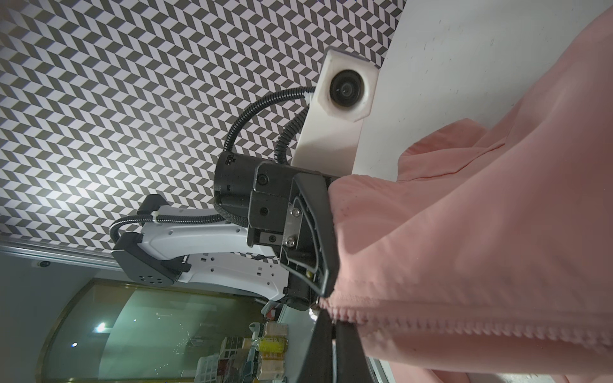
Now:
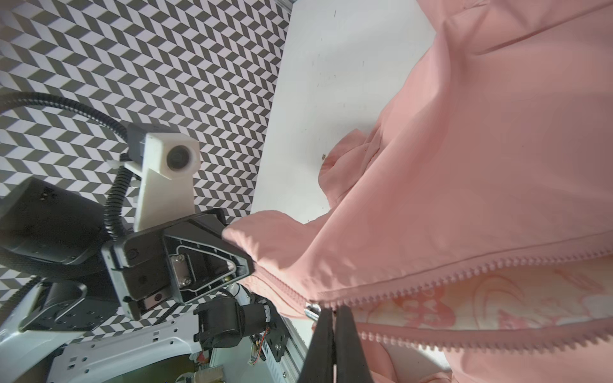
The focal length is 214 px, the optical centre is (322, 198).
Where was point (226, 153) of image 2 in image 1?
hidden
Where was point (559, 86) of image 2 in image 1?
out of view
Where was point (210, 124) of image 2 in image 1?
hidden
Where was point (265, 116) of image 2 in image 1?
hidden
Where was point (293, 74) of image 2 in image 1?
[404, 53]
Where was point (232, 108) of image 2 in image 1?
hidden
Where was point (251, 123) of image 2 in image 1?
hidden
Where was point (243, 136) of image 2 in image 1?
hidden
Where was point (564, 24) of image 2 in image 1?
out of view
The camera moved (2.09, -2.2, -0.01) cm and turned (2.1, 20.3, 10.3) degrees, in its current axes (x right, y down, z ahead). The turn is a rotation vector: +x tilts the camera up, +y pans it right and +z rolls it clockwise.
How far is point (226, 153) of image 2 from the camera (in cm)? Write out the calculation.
Match in image 1: hidden, so can't triangulate
Estimated depth ≈ 66.5 cm
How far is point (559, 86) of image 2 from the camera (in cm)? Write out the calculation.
Match in image 1: out of view, so can't triangulate
Estimated depth ≈ 17.0 cm
